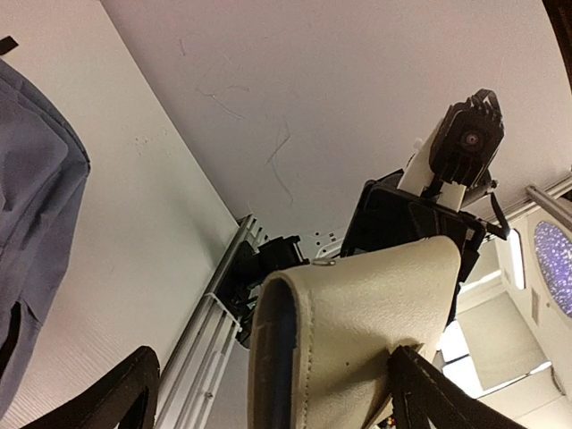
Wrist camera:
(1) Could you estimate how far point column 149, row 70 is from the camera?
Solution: 65.0 centimeters
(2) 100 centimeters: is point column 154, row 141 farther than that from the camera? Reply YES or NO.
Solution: NO
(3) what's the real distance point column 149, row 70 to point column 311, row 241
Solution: 55.8 centimeters
